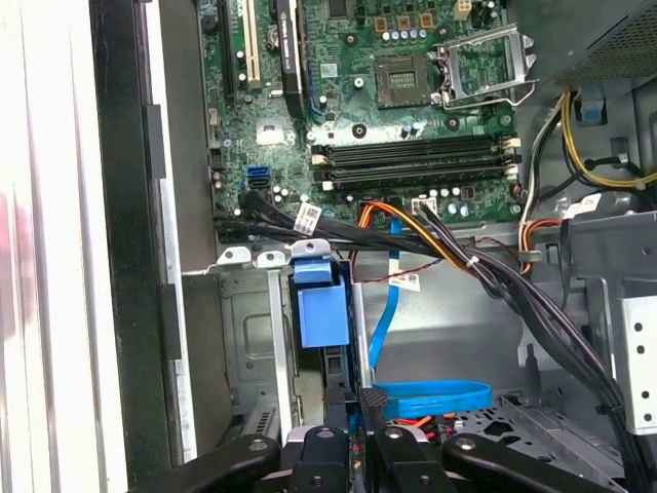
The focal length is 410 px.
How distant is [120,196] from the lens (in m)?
0.165

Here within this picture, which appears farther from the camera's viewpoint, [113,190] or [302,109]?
[302,109]

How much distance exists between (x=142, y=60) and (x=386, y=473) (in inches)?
7.01

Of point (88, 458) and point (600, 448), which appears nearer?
point (600, 448)

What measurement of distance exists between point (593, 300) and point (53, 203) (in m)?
0.423

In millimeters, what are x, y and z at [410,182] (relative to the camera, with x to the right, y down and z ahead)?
(64, -52, 311)

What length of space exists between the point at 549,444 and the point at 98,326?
34.7 centimetres

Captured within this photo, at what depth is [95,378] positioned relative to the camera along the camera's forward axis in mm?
338

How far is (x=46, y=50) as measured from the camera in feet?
1.132

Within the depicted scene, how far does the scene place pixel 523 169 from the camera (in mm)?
332

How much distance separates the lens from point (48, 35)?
34.5 centimetres

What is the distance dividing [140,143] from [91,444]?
0.293 m

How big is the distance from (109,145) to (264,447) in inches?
5.26

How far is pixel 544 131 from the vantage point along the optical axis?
0.319 metres

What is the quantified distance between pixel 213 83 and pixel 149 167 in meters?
0.186

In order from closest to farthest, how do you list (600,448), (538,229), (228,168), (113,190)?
(113,190) < (600,448) < (538,229) < (228,168)

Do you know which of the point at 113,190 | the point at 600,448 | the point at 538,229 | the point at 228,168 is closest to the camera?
the point at 113,190

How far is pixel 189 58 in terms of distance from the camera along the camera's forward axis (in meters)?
0.289

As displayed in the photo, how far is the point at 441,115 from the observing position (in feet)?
1.070

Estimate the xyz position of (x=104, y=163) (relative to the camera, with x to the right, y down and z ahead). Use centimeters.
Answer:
(-9.1, -3.6, 16.6)

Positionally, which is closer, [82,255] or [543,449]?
[543,449]

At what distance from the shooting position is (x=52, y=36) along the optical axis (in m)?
0.345

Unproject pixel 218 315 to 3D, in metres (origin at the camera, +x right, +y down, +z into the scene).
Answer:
(-0.085, 0.051, 0.319)
